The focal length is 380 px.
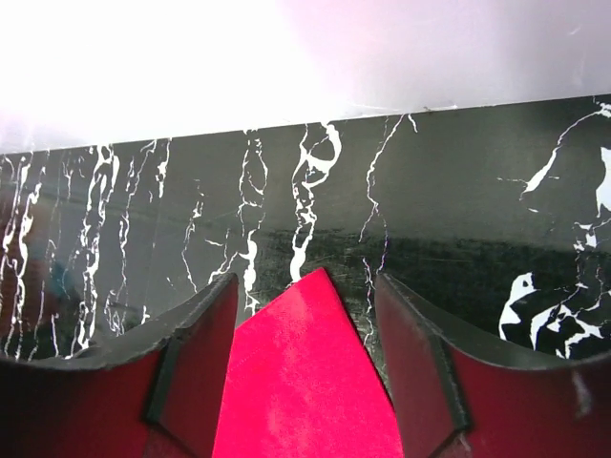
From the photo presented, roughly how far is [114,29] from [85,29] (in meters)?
0.01

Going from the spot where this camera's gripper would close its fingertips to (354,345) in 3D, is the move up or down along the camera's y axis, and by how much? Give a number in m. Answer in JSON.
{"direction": "down", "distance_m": 0.034}

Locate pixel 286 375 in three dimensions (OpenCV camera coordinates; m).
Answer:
(-0.012, 0.075, 0.196)

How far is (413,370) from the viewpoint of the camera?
0.310 ft

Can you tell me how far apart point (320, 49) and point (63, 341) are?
0.33m

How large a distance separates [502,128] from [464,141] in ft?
0.05

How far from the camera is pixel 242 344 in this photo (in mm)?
212

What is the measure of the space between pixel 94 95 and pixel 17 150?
0.911 feet

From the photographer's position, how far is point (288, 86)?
0.17 metres

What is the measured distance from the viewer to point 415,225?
170 mm

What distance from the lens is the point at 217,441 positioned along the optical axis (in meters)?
0.21

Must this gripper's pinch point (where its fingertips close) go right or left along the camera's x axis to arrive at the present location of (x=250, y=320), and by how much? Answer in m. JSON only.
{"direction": "left", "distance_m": 0.032}

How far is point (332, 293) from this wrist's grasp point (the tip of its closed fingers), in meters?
0.04

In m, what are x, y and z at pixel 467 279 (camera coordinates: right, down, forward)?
(0.066, 0.019, 0.156)

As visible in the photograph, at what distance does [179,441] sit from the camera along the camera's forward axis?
0.08 meters

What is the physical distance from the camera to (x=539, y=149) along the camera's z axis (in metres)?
0.15

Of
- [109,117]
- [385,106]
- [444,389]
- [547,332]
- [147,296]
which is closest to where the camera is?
[444,389]

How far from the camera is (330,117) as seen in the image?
199 mm

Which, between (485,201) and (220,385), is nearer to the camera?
(220,385)

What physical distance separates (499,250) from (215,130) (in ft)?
0.60

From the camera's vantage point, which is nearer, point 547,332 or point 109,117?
point 547,332

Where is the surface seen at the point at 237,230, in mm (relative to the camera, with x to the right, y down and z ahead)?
(-44, -2, 228)

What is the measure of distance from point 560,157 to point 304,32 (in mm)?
108

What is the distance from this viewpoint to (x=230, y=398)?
21.2 centimetres

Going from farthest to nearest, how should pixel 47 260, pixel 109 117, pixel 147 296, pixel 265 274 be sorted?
pixel 47 260 > pixel 147 296 > pixel 109 117 > pixel 265 274

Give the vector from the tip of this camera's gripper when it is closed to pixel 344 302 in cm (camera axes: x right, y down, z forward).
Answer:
(1.9, 1.5, 3.5)

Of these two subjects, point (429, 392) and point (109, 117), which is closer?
point (429, 392)
